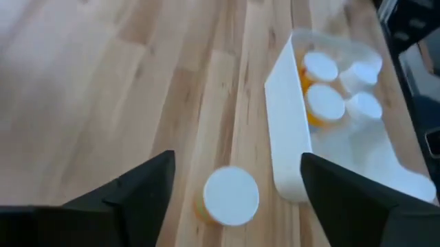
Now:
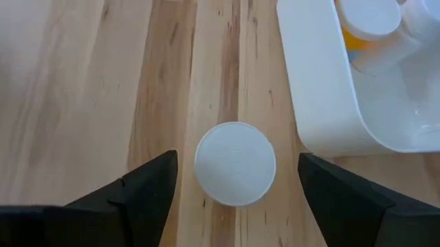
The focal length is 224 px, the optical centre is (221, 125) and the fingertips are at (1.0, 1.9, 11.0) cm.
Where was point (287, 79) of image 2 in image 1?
[268, 140]
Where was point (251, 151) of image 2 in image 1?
[244, 188]
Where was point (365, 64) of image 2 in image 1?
[323, 136]
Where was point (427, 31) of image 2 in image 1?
[361, 119]
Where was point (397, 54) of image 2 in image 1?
[344, 132]
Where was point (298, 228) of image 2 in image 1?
out of view
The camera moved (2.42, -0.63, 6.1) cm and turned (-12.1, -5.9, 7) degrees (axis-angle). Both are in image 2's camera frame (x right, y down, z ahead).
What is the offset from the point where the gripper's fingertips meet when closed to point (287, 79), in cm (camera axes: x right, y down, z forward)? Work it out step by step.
In image 1: (268, 140)
Lens distortion: small
With the camera's turn undone = (268, 140) rotated by (12.1, 5.9, -7) degrees = (292, 85)
Shift in y = 85 - 79 = 6 px, too small to triangulate
Depth by eye ≈ 22.3 cm
Right of the camera = (x - centre x) * depth / focal length = (287 - 221) * 22.3 / 224 = 6.6 cm
Down from the camera = (y - centre y) * depth / focal length = (79 - 125) * 22.3 / 224 = -4.6 cm
Offset = (right, down, depth) - fingertips = (6.6, -4.6, 22.3) - (1.0, 1.9, 11.0) = (5.6, -6.5, 11.3) cm
Between the fingers? no
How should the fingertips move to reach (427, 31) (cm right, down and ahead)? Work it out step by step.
In image 1: (361, 119)
Lens distortion: small
With the camera's turn undone = (361, 119) rotated by (12.1, 5.9, -7) degrees = (397, 48)
Shift in x = 397 - 427 = -30 px
Pixels from centre = 397 - 221 = 176 px
Depth = (focal length * move right - pixels from centre * move ahead) / shift = (224 * 2.42 - 176 * 6.1) / (-30) = (542.08 - 1073.6) / (-30) = -531.52 / (-30) = 17.7 cm
Right of the camera ≈ 16.5 cm
Down from the camera ≈ -7.5 cm
Offset = (right, down, depth) - fingertips = (16.5, -7.5, 17.7) - (1.0, 1.9, 11.0) = (15.5, -9.4, 6.7) cm
Between the fingers? no
